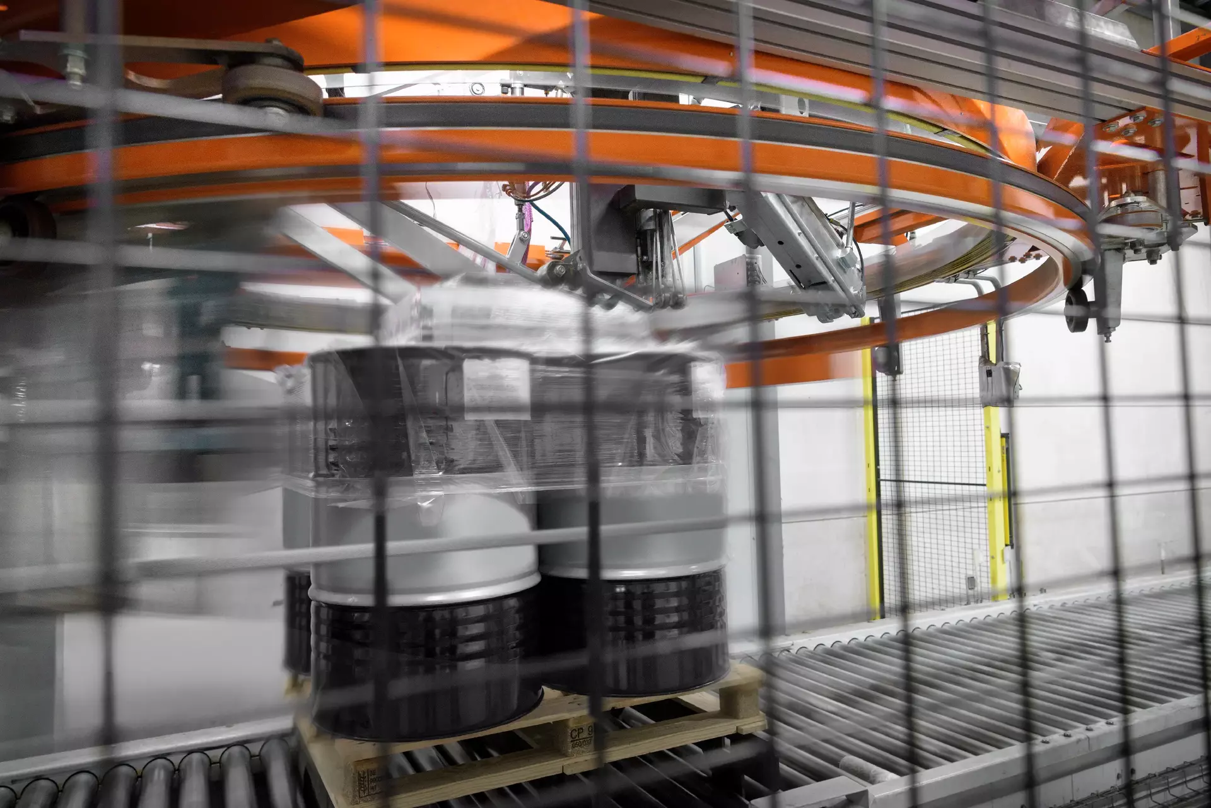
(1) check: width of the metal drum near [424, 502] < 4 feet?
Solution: yep
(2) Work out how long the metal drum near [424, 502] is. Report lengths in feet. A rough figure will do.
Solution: 3 feet
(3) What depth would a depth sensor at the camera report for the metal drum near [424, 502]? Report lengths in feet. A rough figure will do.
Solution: 6 feet
